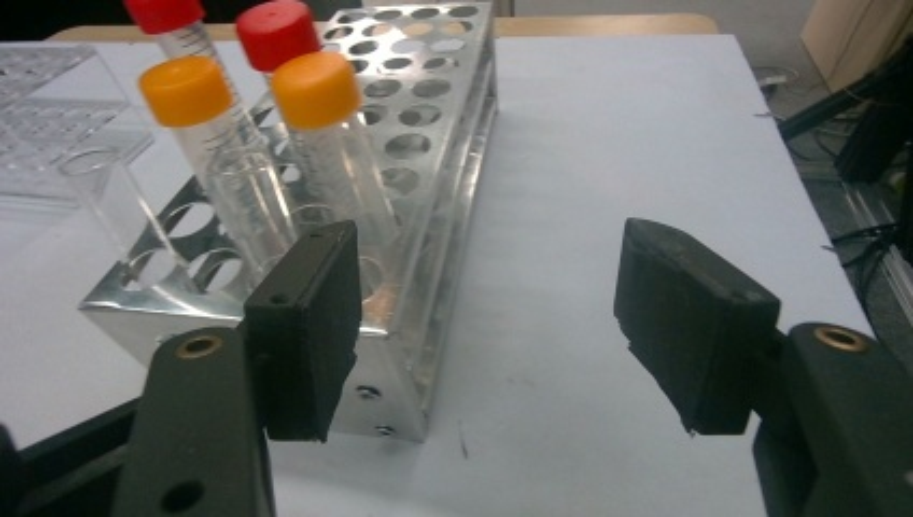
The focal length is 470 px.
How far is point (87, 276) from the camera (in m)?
0.261
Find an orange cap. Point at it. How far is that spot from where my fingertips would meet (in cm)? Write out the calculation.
Where the fingertips would meet: at (493, 285), depth ≈ 11.2 cm
Orange cap: at (186, 91), depth ≈ 12.1 cm
Forward = object depth − fingertip depth = 12.1 − 11.2 = 0.9 cm
Right of the fingertips ≈ -7.9 cm
Down from the fingertips ≈ -5.0 cm
Total distance = √(forward² + right² + down²) = √(0.9² + (-7.9)² + (-5.0)²) = 9.4 cm
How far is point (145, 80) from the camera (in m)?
0.123
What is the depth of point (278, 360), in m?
0.073
